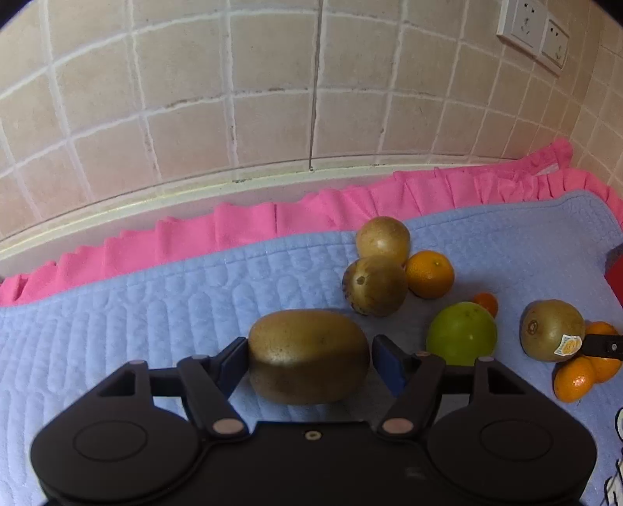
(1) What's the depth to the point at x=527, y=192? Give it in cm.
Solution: 32.3cm.
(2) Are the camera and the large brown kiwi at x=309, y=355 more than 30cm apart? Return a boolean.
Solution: False
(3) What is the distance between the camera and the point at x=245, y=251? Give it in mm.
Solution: 218mm.
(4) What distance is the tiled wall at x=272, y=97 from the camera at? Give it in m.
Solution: 0.214m.
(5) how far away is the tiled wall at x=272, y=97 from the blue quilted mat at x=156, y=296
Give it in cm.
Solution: 18.7cm.
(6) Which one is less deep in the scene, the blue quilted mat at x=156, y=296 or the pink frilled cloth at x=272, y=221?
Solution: The blue quilted mat.
